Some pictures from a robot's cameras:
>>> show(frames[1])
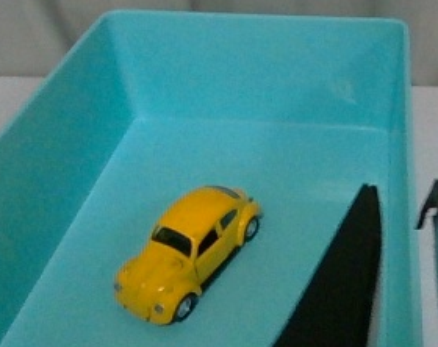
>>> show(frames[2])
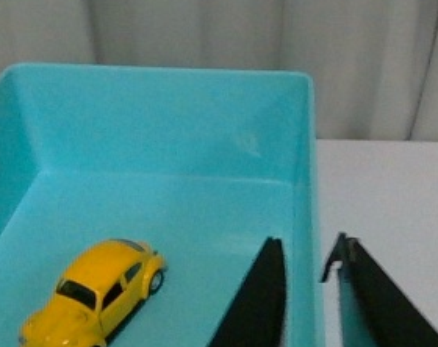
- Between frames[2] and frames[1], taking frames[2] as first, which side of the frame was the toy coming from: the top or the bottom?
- the bottom
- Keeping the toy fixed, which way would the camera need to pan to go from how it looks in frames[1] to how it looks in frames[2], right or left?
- right
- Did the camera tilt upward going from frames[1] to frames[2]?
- yes
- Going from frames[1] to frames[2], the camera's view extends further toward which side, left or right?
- right
